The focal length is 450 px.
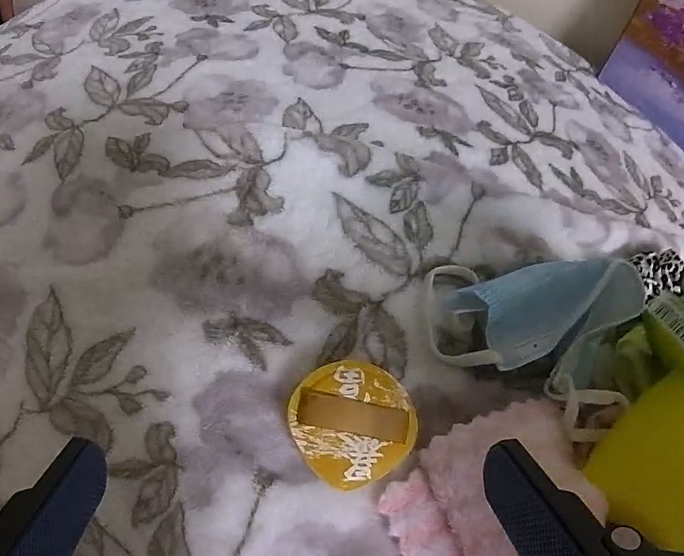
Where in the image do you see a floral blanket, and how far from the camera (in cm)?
(90, 192), 21.3 cm

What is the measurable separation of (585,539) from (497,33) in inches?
18.77

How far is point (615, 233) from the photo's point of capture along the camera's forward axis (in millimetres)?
270

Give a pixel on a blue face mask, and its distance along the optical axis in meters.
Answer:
[541, 317], 0.201 meters

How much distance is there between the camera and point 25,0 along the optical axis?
0.88 m

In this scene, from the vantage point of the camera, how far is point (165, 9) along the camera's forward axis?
1.041ft

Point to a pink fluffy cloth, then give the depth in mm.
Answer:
(462,550), 155 mm

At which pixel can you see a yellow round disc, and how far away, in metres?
(351, 425), 0.167 metres

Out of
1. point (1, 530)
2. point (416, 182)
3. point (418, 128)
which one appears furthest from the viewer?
point (418, 128)

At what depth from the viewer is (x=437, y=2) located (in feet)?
1.35

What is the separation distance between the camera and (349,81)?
0.988 ft

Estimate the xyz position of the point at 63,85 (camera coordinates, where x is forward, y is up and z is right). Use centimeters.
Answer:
(25.2, 14.3, -19.2)

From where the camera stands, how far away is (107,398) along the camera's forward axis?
166mm

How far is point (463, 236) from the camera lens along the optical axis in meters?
0.25

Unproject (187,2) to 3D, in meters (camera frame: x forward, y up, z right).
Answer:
(0.328, 0.249, -0.128)

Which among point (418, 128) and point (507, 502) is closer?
point (507, 502)

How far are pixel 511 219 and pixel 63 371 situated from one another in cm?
25.5

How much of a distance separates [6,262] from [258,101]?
180 millimetres

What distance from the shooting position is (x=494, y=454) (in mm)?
106

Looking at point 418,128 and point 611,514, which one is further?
point 418,128

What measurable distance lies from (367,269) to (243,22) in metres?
0.25
